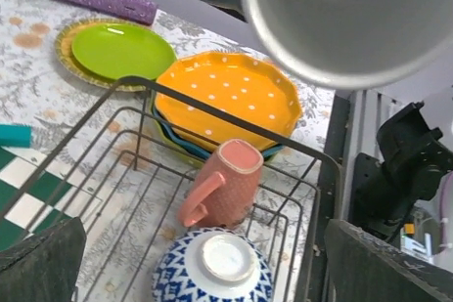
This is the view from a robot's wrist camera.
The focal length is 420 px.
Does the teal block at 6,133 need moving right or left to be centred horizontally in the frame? right
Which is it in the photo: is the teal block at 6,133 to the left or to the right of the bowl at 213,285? left
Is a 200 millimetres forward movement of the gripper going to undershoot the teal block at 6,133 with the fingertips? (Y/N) Y
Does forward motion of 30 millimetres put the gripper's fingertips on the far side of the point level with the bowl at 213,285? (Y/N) N
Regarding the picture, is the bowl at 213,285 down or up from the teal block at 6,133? down
